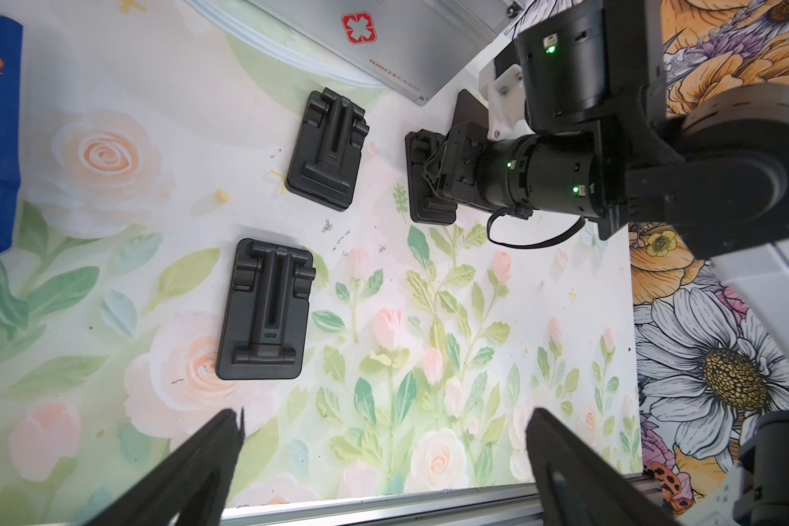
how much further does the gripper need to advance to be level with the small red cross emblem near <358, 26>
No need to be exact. 331 mm
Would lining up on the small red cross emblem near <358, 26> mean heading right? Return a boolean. false
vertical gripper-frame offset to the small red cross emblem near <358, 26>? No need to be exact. up by 151 mm
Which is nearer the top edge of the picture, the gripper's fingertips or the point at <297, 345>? the point at <297, 345>
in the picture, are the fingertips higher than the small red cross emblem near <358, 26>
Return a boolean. false
